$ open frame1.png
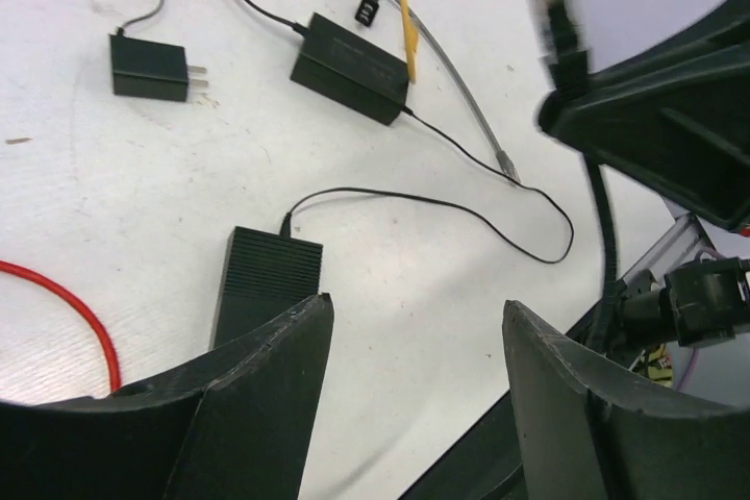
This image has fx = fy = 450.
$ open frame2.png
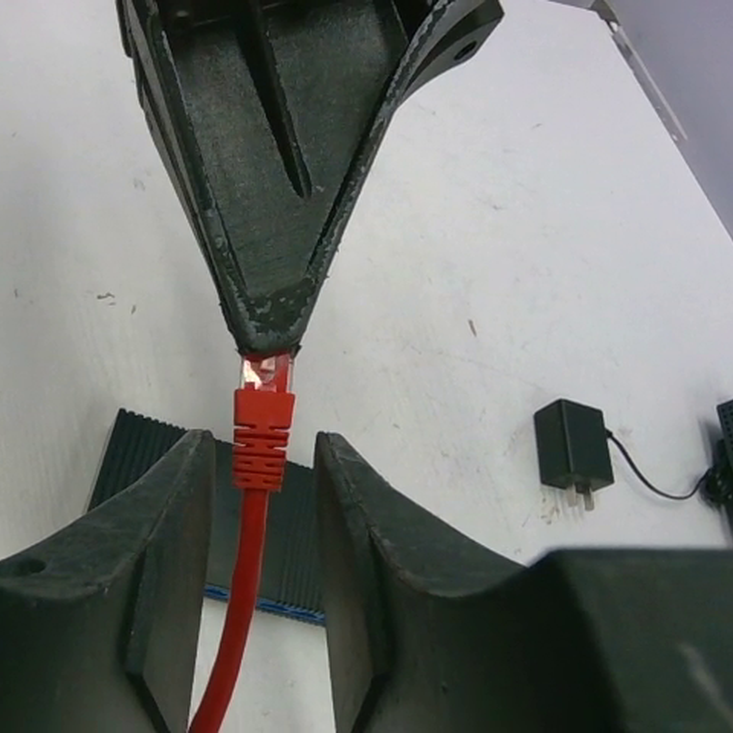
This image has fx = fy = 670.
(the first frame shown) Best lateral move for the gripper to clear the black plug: right.
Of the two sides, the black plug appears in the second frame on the right.
